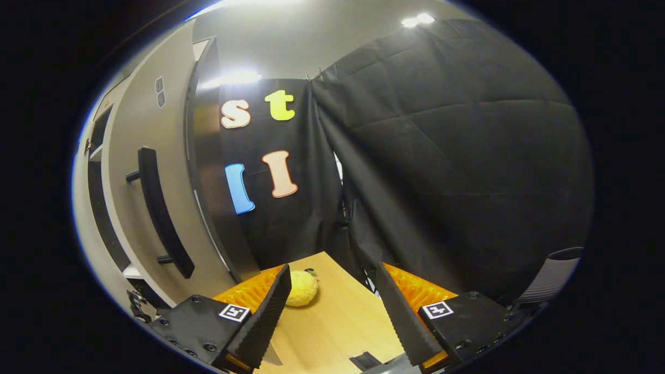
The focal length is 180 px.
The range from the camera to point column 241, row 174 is 877 mm.
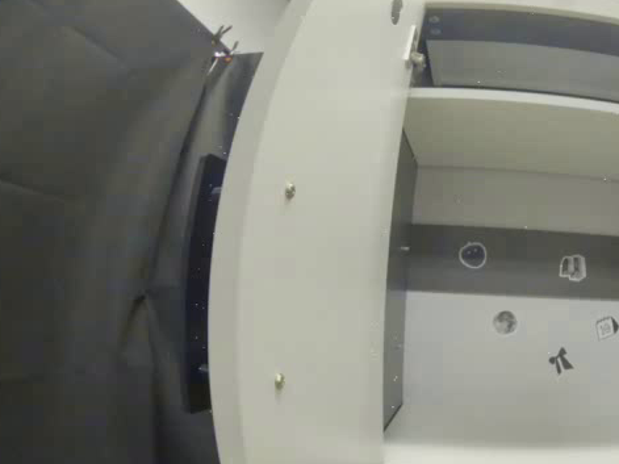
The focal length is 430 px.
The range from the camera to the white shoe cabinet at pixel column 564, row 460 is 310 mm.
